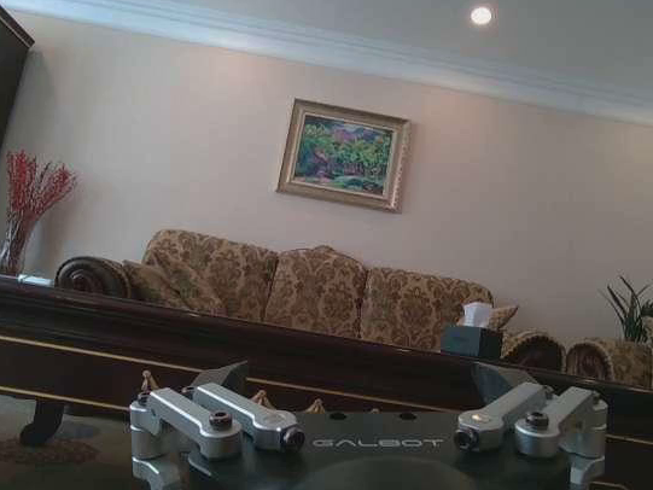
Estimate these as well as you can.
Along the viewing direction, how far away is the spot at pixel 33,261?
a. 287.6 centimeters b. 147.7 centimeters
a
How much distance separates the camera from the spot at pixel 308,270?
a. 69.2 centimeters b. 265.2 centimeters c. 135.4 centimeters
b
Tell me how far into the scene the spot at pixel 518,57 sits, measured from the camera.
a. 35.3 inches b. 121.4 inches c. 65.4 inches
b
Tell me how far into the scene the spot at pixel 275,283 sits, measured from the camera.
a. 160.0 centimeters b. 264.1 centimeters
b
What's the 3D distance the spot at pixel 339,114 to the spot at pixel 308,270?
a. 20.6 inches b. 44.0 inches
b
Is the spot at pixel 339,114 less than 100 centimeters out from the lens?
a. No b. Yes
a
